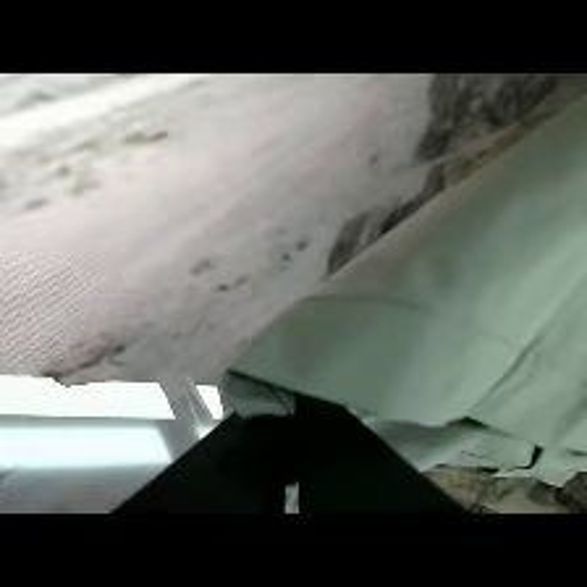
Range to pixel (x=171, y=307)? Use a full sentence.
The camera sees pixel (x=171, y=307) at a depth of 17.3 cm.
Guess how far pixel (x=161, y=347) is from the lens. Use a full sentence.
From where the picture was taken, pixel (x=161, y=347) is about 17.7 cm away.
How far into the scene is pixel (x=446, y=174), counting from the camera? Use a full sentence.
In camera coordinates, pixel (x=446, y=174) has a depth of 19.0 cm.
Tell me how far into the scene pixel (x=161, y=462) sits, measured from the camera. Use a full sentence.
From the lens, pixel (x=161, y=462) is about 19.6 cm away.
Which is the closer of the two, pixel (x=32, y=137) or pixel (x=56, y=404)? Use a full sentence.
Of pixel (x=32, y=137) and pixel (x=56, y=404), the lower depth value goes to pixel (x=32, y=137).
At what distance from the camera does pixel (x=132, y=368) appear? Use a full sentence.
The estimated depth of pixel (x=132, y=368) from the camera is 17.7 cm.
